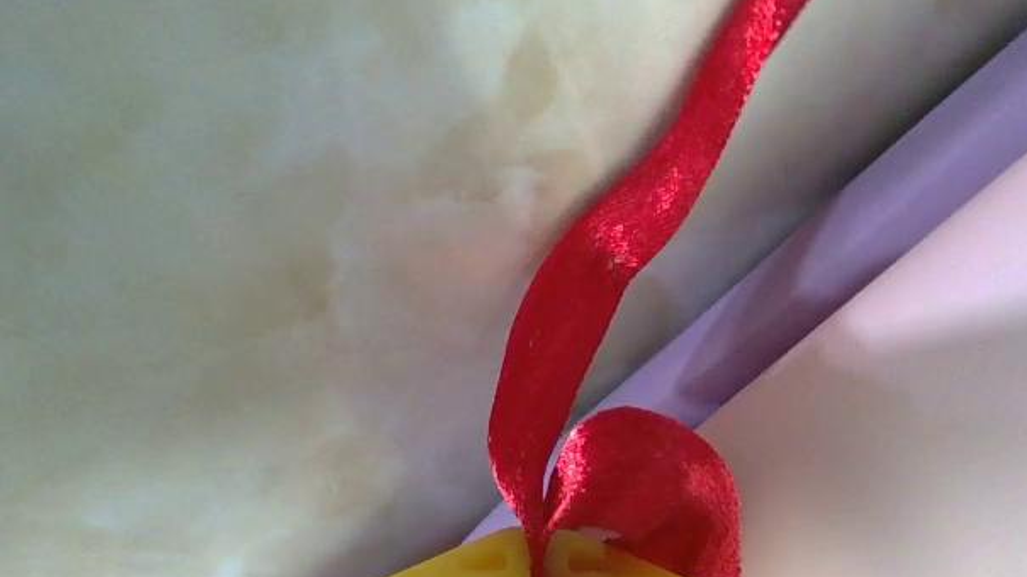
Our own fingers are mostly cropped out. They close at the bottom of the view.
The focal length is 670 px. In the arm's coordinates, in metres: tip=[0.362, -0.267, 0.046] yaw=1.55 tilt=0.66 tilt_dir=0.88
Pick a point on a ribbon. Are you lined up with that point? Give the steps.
Ribbon: pixel (630, 224)
Going straight down, the gripper lands at: (442, 407)
Gap right in the image ≈ 0.031 m
Gap up in the image ≈ 0.029 m
Image right, in the arm's axes = (cos(yaw), sin(yaw)) = (cos(1.55), sin(1.55)) = (0.021, 1.000)
Image up, in the arm's axes = (-sin(yaw), cos(yaw)) = (-1.000, 0.021)
Move = gap right · image right + gap up · image up = 0.031 · (0.021, 1.000) + 0.029 · (-1.000, 0.021) = (-0.028, 0.032) m
New position = tip + move = (0.362, -0.267) + (-0.028, 0.032) = (0.334, -0.235) m
Length of the move = √((-0.028)² + 0.032²) = 0.043 m
Lined up (within 0.02 m)? 0.043 ≥ 0.02, so no
